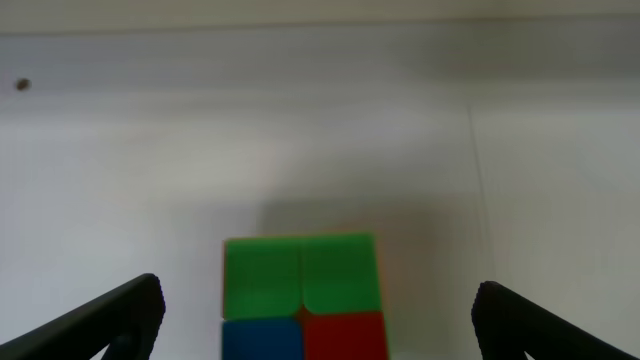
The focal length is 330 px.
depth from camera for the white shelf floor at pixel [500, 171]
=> 18.5 cm
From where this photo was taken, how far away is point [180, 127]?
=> 19.2 cm
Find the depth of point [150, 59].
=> 20.5 cm
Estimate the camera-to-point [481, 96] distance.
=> 19.9 cm
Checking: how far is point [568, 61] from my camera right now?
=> 20.5 cm
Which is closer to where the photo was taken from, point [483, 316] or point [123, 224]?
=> point [483, 316]
